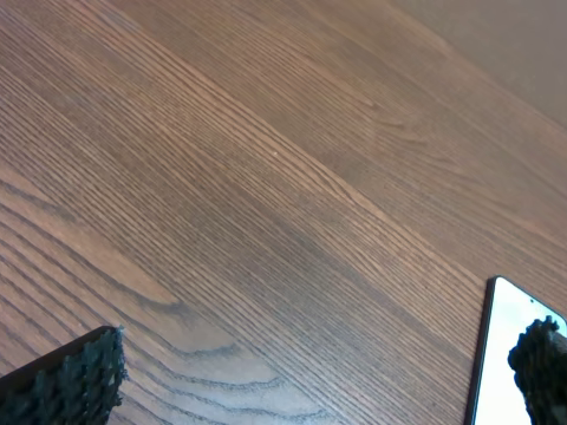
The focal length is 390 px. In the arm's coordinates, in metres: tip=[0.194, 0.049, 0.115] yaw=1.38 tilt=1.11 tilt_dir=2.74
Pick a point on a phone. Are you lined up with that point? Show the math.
Phone: pixel (495, 406)
Spot straight below the gripper: (204, 415)
Error right in the picture ≈ 0.025 m
Error up in the picture ≈ -0.015 m (as if seen from straight overhead; perspective puts the point's pixel above the landing spot)
Picture right, in the arm's axes = (cos(yaw), sin(yaw)) = (cos(1.38), sin(1.38)) = (0.190, 0.982)
Picture up, in the arm's axes = (-sin(yaw), cos(yaw)) = (-0.982, 0.190)
Move = error right · picture right + error up · picture up = 0.025 · (0.190, 0.982) + (-0.015) · (-0.982, 0.190) = (0.019, 0.022) m
Goal = tip + move = (0.194, 0.049) + (0.019, 0.022) = (0.213, 0.071) m
Distance to move = √(0.019² + 0.022²) = 0.029 m
Lined up (within 0.02 m)? 0.029 ≥ 0.02, so no
